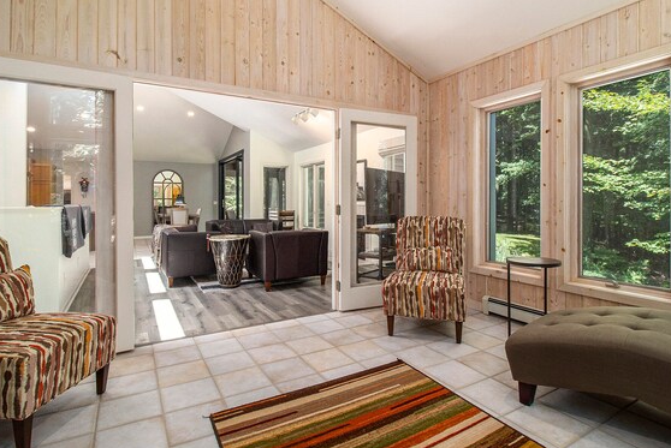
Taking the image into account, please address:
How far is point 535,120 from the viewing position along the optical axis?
3338mm

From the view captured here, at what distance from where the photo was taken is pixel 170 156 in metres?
11.9

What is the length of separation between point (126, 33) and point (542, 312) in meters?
4.07

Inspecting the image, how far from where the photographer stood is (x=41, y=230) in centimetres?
282

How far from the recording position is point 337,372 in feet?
7.97

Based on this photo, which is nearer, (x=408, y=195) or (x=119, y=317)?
(x=119, y=317)

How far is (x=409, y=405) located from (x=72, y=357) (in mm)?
1768

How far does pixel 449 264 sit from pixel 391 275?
556mm

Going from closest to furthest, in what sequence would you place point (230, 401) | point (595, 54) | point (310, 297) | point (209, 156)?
point (230, 401)
point (595, 54)
point (310, 297)
point (209, 156)

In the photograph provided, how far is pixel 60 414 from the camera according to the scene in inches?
79.5

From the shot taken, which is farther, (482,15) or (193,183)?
(193,183)

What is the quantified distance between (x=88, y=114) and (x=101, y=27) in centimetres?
64

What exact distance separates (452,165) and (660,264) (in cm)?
205

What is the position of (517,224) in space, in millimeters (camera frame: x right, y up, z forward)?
(1825, 1, 3545)

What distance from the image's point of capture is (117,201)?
9.17ft

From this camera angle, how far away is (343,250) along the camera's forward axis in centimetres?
375

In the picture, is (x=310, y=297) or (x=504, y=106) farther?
(x=310, y=297)

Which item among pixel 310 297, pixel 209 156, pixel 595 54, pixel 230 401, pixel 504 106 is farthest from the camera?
pixel 209 156

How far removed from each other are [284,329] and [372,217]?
1.48 metres

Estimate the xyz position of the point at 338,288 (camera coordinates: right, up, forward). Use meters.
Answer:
(0.04, -0.68, 3.83)

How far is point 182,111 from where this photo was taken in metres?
9.04

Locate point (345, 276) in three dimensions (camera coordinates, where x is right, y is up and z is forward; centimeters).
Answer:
(11, -55, 378)

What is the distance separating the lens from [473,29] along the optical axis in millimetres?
3297
